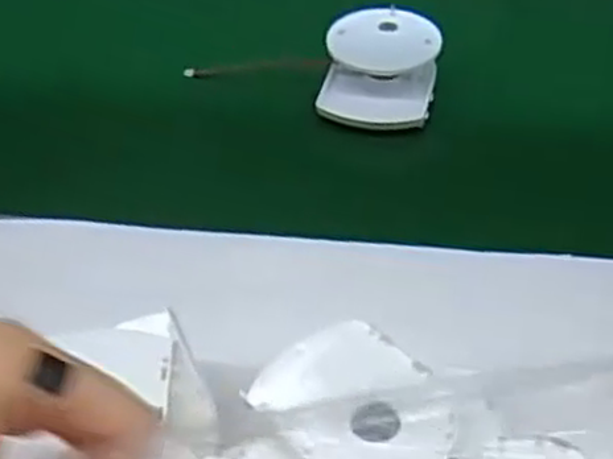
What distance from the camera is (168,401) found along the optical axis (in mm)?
330

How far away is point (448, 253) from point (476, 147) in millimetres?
383

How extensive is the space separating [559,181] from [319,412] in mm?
504

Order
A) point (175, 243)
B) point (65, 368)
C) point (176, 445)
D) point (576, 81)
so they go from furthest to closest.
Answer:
point (576, 81) → point (175, 243) → point (176, 445) → point (65, 368)

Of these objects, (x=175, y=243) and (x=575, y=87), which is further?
(x=575, y=87)

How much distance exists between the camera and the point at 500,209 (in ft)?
2.588

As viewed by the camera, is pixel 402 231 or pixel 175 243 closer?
pixel 175 243

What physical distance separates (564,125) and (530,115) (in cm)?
3.1

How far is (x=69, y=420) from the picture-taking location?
0.214m

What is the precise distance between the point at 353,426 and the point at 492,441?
51 mm

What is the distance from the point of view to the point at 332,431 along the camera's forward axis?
1.058 ft

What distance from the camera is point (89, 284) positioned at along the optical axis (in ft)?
1.365

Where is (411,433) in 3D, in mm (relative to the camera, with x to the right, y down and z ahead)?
(38, 73, 321)

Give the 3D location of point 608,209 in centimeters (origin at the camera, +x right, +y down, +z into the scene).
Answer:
(25.7, -1.7, 75.4)

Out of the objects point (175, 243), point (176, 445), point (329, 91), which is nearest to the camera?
point (176, 445)

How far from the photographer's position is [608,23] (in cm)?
74.6

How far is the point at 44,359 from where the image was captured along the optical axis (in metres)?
0.208

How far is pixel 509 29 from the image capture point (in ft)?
2.546

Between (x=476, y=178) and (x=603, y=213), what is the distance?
4.45 inches

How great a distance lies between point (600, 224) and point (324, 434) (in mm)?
505

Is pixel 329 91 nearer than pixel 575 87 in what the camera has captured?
Yes

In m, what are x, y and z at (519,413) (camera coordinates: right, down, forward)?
(0.081, 0.069, 0.336)

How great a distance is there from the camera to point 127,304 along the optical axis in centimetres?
41.6
